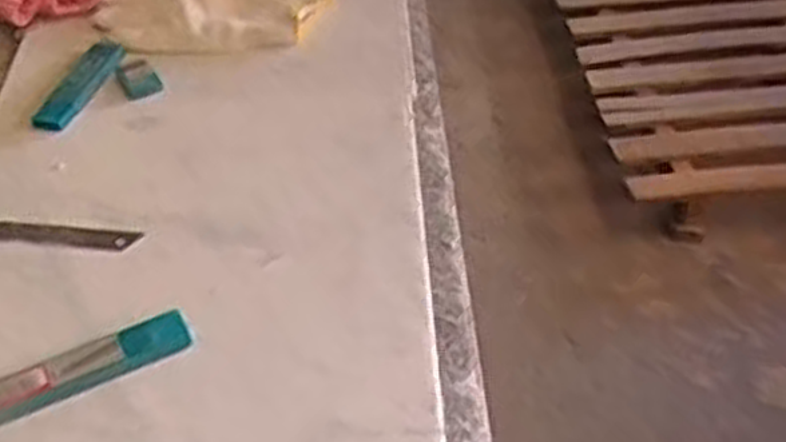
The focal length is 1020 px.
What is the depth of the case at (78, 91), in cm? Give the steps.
Edge pixels: (116, 42), (41, 130)
Physical span ≈ 8.5 cm
Span in pixels = √((116 − 41)² + (130 − 42)²) = 116 px
Depth = focal length × physical span ÷ span in pixels = 1020 × 8.5 ÷ 116 = 74.7 cm
